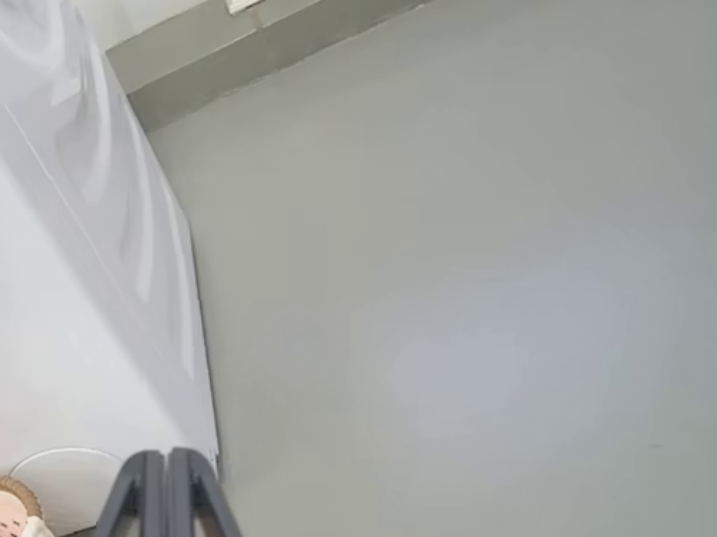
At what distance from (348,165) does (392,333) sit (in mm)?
331

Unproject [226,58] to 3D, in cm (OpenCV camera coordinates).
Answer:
(-22.5, -35.2, 125.3)

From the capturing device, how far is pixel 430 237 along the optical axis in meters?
0.848

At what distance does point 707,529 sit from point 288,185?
2.126 feet

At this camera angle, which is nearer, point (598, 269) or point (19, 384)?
point (19, 384)

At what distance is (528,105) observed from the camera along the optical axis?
0.993 metres

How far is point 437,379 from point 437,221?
0.770 feet

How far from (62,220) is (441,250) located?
1.530 ft

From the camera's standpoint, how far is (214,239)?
38.03 inches

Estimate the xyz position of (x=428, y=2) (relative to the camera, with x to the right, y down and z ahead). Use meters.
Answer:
(0.094, -0.416, 1.299)

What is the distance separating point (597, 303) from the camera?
71.6cm

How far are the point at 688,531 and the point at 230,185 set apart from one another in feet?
2.391

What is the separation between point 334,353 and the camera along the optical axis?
743 millimetres

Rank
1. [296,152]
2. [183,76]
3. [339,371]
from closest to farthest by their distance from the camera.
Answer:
[339,371]
[296,152]
[183,76]

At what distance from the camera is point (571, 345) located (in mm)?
685

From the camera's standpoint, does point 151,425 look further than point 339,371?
No

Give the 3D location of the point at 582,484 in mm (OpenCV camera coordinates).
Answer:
(163, 162, 575)

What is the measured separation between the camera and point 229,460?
663mm

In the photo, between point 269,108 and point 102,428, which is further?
point 269,108

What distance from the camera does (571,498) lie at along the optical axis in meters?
0.569

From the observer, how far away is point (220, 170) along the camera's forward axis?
110.5 cm

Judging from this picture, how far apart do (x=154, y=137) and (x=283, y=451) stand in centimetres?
79.4

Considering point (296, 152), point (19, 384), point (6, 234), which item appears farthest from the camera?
point (296, 152)
